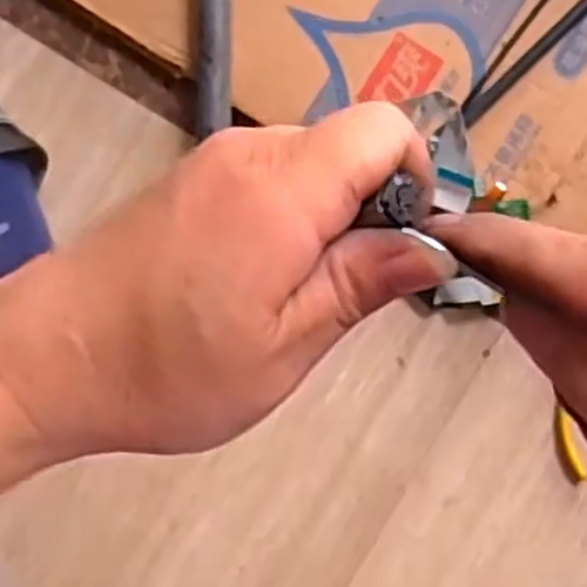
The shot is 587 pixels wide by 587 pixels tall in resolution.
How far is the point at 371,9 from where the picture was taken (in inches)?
28.32

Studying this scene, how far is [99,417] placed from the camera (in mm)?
238

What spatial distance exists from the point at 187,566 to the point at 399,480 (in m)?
0.177

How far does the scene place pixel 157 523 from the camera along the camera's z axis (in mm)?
767

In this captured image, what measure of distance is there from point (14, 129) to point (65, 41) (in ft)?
0.286

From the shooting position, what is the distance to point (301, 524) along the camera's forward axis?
2.490 feet

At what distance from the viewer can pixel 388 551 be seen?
75.2 cm

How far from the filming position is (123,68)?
2.520 feet

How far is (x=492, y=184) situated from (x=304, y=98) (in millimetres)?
159

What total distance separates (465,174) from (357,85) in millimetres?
114

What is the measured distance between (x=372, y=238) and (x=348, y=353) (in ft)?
1.678

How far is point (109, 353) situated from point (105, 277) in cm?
2.0

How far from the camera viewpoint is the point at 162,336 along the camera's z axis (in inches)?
9.07

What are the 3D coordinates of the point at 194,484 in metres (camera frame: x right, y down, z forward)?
(-0.074, 0.149, 0.765)

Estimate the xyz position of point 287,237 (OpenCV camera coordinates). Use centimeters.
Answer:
(-0.1, -1.4, 22.8)

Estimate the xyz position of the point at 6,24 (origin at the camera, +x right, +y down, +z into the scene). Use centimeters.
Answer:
(-21.6, -20.9, 76.6)

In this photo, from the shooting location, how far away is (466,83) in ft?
2.320

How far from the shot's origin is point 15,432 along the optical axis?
0.796ft
